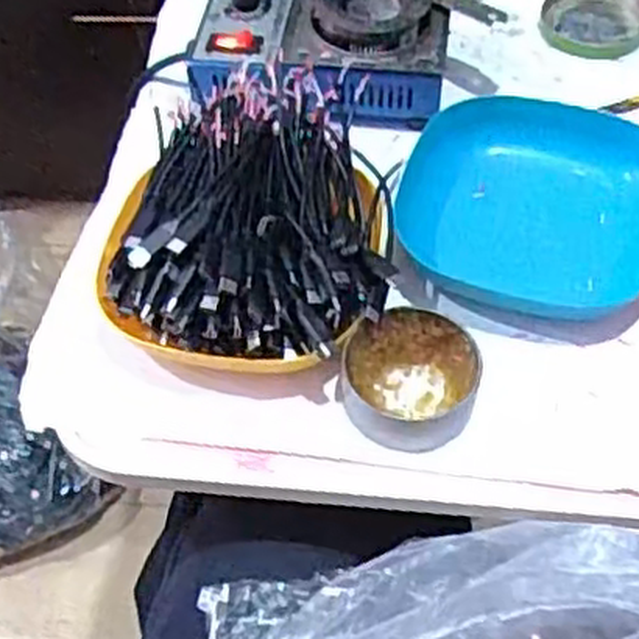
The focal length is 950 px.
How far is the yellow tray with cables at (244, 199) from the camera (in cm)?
49.1
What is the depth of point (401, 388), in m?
0.437
